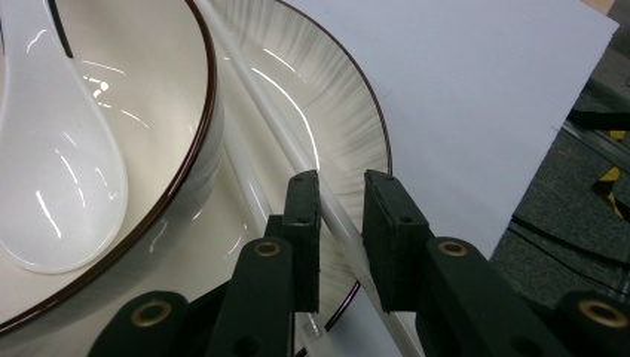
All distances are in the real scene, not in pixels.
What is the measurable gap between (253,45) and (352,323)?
13.3 centimetres

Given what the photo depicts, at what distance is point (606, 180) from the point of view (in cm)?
102.7

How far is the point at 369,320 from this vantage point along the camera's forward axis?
131mm

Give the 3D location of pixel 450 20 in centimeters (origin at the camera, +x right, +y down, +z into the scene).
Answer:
(8.7, -10.1, 20.5)

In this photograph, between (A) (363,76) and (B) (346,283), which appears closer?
(B) (346,283)

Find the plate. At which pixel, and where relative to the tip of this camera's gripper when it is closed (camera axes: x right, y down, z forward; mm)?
[349,112], offset (7, -35, 29)

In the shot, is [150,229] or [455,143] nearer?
[150,229]

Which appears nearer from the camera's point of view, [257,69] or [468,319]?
[468,319]

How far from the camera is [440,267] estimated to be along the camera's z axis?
0.062 metres

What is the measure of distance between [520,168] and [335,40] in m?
0.115

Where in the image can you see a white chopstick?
(297, 152)

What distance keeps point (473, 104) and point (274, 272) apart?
164mm

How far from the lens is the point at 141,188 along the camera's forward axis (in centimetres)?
13.7

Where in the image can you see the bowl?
(149, 89)

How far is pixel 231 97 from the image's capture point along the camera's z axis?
15.4 centimetres

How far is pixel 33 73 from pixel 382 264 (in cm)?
16.0

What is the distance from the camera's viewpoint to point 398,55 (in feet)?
0.613

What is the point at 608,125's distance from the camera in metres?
1.038

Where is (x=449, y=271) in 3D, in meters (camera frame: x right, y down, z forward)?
(0.025, 0.018, 0.061)

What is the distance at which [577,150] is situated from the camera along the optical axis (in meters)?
1.061
